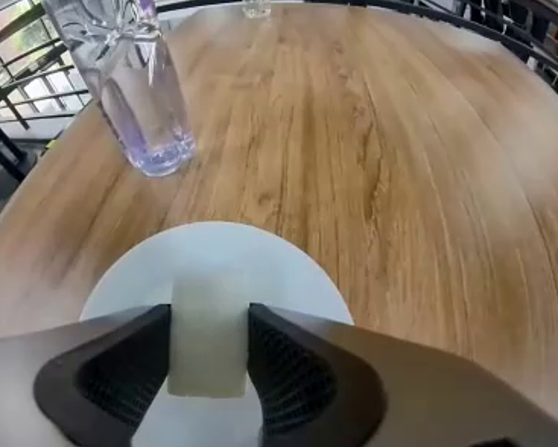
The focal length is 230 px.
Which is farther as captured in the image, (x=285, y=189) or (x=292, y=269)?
(x=285, y=189)

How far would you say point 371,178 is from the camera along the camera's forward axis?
18.9 cm

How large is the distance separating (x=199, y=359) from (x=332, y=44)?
17.11 inches

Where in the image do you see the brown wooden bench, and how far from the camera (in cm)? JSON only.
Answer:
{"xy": [423, 166], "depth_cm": 19.9}

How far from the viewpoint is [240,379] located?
95 millimetres

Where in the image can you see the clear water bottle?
(111,29)

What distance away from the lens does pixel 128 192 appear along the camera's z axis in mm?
164

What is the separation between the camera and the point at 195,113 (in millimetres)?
218

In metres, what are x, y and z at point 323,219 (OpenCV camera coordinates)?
(0.031, -0.003, 0.169)

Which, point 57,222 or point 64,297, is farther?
point 57,222

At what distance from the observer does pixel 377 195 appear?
181 mm

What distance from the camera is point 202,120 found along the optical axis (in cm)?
21.2

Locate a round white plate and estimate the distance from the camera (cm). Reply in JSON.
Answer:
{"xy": [225, 257], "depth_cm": 14.4}

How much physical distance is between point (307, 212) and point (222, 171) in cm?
7.6

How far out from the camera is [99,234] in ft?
0.470

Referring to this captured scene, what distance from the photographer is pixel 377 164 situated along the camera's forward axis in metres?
0.196

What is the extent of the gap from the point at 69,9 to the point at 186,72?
234 mm

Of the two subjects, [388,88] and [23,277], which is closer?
[23,277]

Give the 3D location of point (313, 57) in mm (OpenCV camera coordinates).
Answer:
(63, -236, 292)

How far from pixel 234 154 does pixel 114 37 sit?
0.129 m
